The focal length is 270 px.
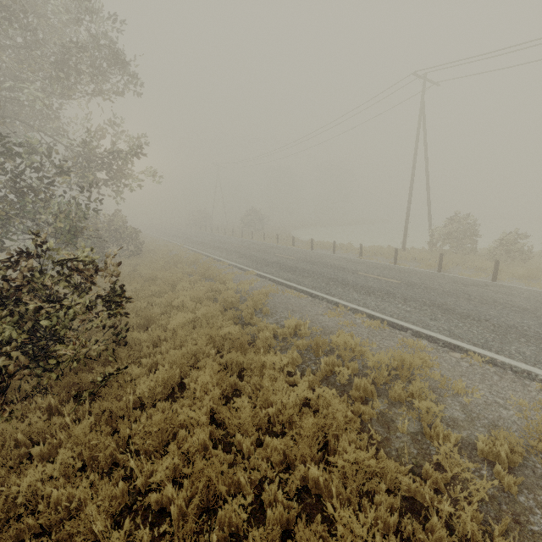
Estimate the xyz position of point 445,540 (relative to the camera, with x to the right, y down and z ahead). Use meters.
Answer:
(1.86, 2.87, 2.89)

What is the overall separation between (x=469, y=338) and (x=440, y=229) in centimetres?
1474

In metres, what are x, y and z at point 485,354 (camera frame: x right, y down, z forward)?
(5.01, 1.95, 6.32)

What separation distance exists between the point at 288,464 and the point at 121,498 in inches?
89.5

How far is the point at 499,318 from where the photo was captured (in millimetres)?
7988

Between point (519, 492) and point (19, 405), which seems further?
point (19, 405)

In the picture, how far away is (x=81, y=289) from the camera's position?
5980mm

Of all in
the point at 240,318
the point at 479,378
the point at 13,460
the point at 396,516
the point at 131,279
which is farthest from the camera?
the point at 131,279

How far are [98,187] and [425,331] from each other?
1617cm

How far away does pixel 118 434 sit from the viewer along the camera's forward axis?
14.1 feet

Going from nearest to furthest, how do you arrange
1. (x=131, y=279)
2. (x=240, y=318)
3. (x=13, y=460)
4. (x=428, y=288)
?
(x=13, y=460) < (x=240, y=318) < (x=428, y=288) < (x=131, y=279)

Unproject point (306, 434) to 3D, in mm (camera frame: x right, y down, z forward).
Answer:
(528, 2449, 4070)

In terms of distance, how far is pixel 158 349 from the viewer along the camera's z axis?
681 centimetres

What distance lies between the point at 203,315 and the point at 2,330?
4.86 meters

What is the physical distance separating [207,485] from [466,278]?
13.7m

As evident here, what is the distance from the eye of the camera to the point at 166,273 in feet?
45.8

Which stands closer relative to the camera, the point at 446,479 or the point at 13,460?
the point at 446,479

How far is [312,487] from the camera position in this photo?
365 centimetres

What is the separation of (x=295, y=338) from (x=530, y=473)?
493 centimetres

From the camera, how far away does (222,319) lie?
29.0 ft

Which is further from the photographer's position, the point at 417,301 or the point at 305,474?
the point at 417,301

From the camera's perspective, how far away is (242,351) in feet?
23.1
